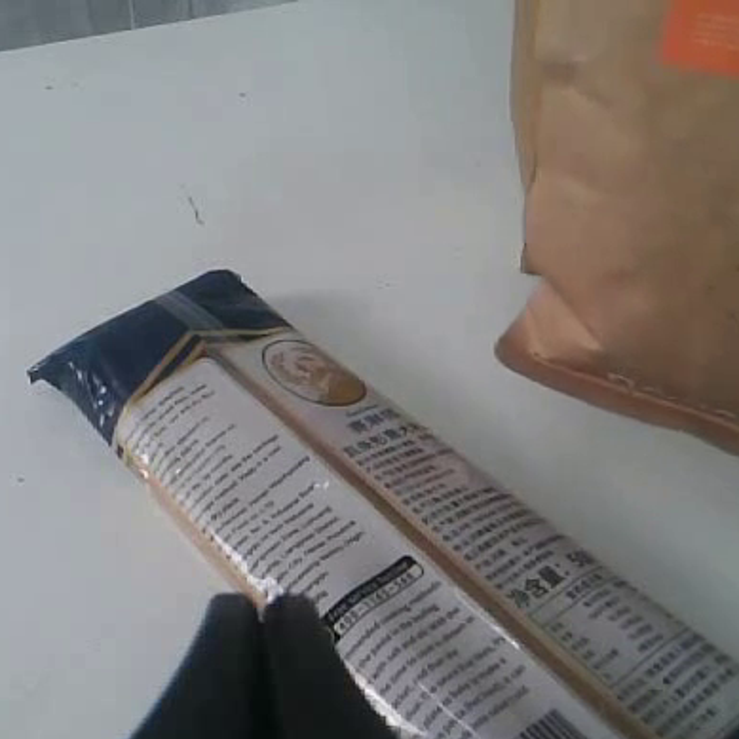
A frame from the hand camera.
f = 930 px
Question: lateral offset of the bag at <694, 194> from the end effector's fingertips. Round it. Answer in a sentence.
Answer: That's 5 in to the right.

Question: how far away is the bag at <694, 194> from the camera in this shot
Round it. Tell me briefly.
Answer: 10 in from the camera.

Question: how about the bag at <694, 194>, up or down from the tool axis in the gripper cam? Answer in a sentence.
Answer: It's up.

